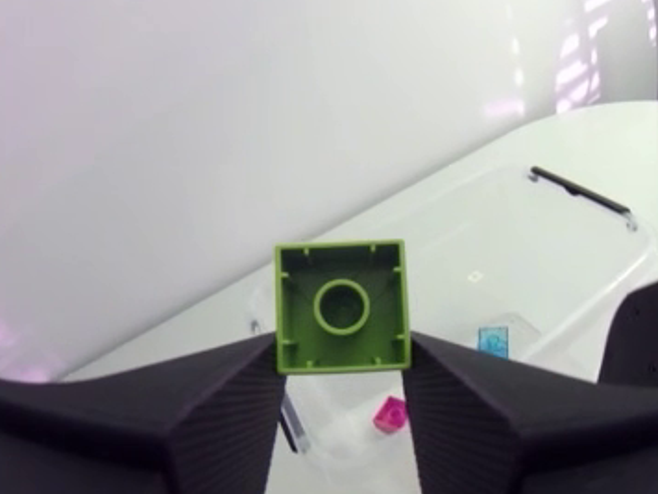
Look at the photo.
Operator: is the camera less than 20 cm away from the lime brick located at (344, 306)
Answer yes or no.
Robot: Yes
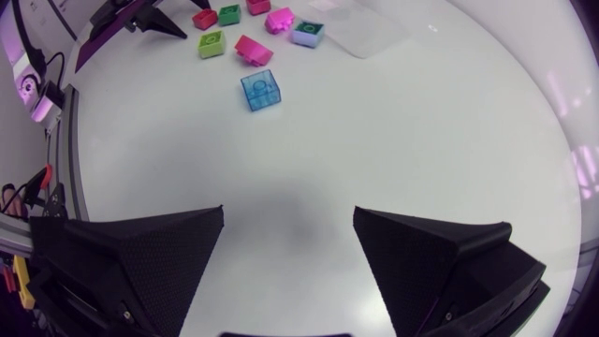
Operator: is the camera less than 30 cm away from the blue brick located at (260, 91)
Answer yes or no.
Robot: Yes
